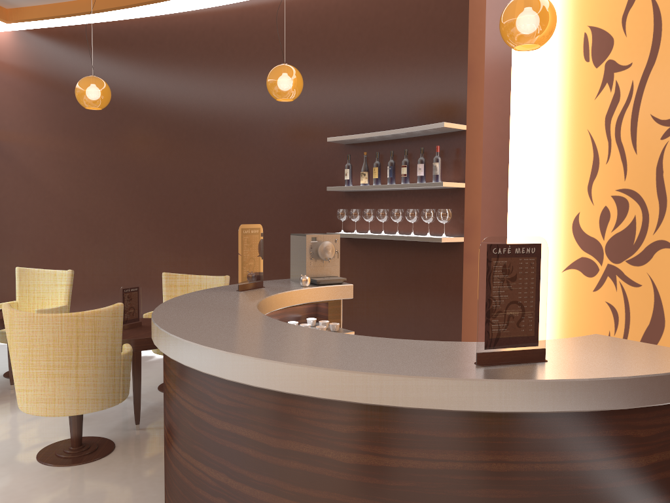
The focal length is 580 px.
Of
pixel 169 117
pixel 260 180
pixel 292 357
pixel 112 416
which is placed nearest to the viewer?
pixel 292 357

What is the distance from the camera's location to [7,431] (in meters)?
4.19

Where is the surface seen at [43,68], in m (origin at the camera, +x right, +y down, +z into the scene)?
(-3.54, -2.22, 7.05)

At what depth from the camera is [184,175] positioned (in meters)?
6.53

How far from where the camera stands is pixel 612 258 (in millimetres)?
4258

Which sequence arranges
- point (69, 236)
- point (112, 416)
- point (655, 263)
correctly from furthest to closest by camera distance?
1. point (69, 236)
2. point (112, 416)
3. point (655, 263)

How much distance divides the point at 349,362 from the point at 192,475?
35.9 inches

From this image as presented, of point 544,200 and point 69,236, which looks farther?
point 69,236

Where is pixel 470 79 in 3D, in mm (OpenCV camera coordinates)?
(1051, -1330, 4492)

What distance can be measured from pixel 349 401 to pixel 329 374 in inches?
3.9

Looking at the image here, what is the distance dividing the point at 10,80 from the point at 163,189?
2.55m

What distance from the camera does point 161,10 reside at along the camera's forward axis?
659 centimetres

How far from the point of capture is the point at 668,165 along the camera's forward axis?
12.7ft

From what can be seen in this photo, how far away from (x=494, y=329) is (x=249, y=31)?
5.10m

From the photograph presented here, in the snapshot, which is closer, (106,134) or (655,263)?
(655,263)

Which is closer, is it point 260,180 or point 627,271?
point 627,271

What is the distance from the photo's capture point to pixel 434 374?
175 cm

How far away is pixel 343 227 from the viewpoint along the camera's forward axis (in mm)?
5538

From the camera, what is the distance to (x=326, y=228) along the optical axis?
18.6 feet

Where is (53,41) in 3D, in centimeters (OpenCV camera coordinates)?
(-339, -253, 699)

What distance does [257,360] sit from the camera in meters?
1.93

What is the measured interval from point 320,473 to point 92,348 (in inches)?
84.8

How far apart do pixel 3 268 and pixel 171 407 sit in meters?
6.03
